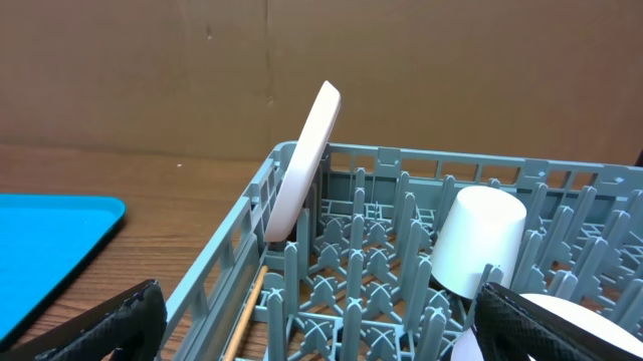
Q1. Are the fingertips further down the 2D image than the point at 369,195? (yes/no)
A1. yes

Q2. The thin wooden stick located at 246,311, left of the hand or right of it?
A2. left

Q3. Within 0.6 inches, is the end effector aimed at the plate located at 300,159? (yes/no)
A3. no

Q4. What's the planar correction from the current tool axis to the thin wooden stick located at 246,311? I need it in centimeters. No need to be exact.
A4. left: 6 centimeters; down: 15 centimeters

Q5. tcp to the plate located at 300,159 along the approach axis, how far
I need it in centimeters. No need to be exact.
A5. 18 centimeters

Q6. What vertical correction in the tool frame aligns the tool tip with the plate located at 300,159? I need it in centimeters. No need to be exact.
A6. down: 3 centimeters

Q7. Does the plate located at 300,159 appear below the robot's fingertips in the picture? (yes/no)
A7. no

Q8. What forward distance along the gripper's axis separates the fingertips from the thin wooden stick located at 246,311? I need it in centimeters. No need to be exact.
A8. 14 centimeters

